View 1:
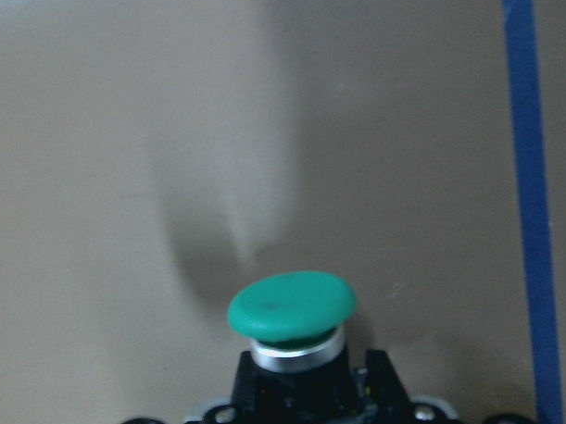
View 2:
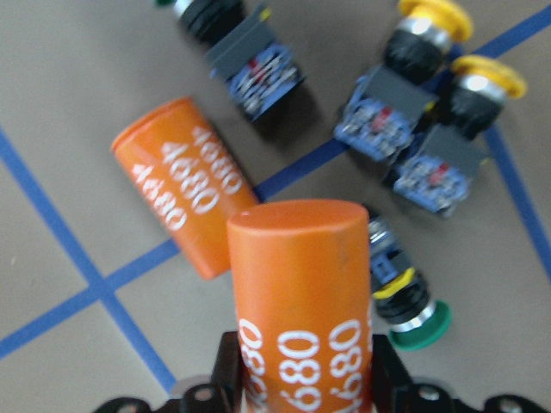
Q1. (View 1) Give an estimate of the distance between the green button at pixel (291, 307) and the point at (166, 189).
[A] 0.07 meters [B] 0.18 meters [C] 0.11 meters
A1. A

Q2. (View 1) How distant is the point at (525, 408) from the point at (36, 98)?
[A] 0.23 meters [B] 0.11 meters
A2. A

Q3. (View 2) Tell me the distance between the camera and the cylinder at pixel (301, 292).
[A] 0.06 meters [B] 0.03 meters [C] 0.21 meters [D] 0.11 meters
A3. D

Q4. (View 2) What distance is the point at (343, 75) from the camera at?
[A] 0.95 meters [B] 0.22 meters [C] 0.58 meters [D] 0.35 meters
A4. B

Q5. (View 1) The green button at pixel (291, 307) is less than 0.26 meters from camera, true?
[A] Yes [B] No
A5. A

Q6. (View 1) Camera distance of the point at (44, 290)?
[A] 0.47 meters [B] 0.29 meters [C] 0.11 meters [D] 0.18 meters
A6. D

